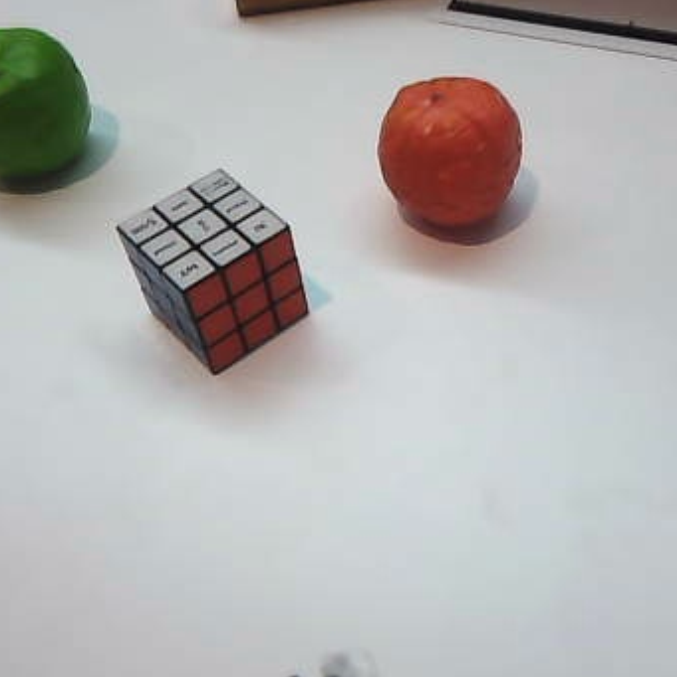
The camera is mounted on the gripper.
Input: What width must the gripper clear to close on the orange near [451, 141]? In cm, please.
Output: 6.9 cm
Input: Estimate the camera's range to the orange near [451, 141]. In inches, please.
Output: 16.6 in
